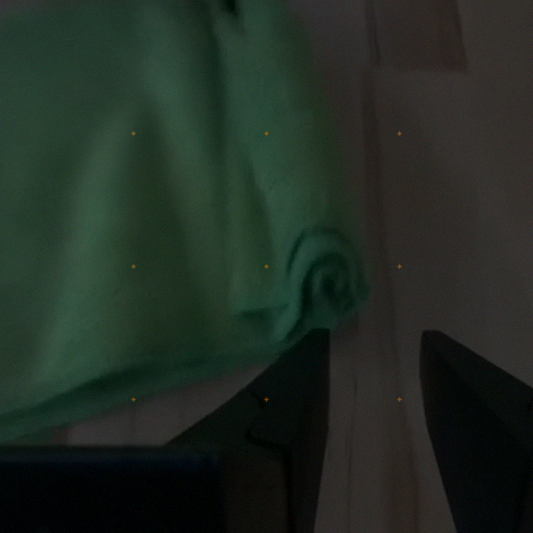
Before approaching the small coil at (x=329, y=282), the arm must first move thirteen millimetres to the left and eight millimetres up.
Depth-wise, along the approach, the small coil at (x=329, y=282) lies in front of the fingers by twenty-six millimetres.
